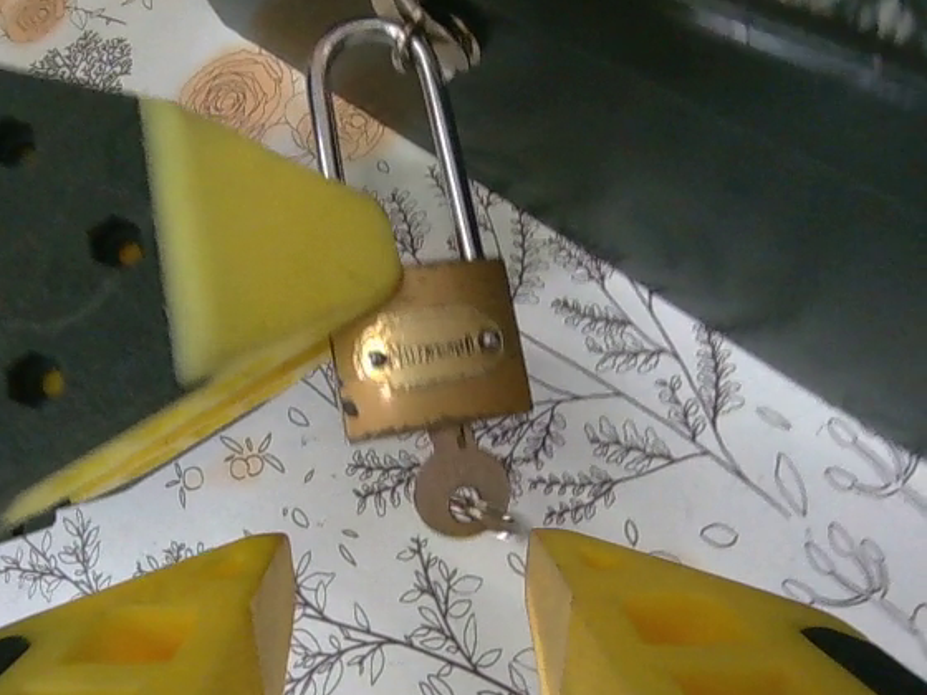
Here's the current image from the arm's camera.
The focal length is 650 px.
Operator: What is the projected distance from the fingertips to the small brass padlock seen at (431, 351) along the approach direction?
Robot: 16 mm.
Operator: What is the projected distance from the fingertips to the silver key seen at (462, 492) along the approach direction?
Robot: 10 mm.
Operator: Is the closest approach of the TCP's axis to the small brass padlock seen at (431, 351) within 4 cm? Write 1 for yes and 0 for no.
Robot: 1
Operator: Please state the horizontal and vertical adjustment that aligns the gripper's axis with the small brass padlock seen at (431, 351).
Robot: 3 mm right and 26 mm up.
